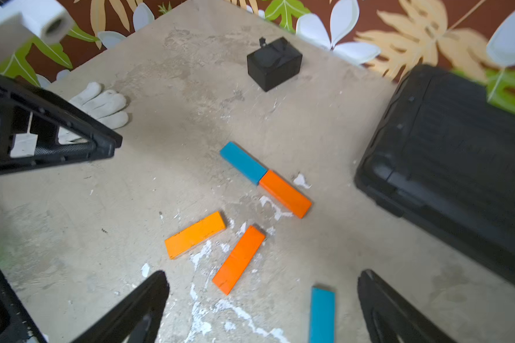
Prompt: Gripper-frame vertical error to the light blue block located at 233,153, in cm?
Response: The TCP, moving up or down in the gripper's frame to center on the light blue block located at 233,153, needs to go 4.6 centimetres down.

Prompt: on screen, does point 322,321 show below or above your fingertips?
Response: Point 322,321 appears below the fingertips in the picture.

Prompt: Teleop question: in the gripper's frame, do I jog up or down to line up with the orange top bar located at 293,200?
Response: In gripper coordinates, pointing straight at the orange top bar located at 293,200 requires the gripper to move down.

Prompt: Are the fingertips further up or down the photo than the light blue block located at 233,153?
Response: In the photo, the fingertips appear further down.

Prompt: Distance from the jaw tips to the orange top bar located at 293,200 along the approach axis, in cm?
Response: The orange top bar located at 293,200: 20.1 centimetres.

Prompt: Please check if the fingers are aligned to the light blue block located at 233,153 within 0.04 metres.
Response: No.

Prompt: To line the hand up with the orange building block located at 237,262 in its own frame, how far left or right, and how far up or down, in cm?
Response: You'd move 3.6 centimetres to the left and 14.7 centimetres down.

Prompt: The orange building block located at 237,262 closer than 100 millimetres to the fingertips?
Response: No.

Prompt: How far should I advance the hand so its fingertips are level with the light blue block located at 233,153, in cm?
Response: Around 26.3 centimetres to go.

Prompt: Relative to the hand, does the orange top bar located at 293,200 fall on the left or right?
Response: Right.

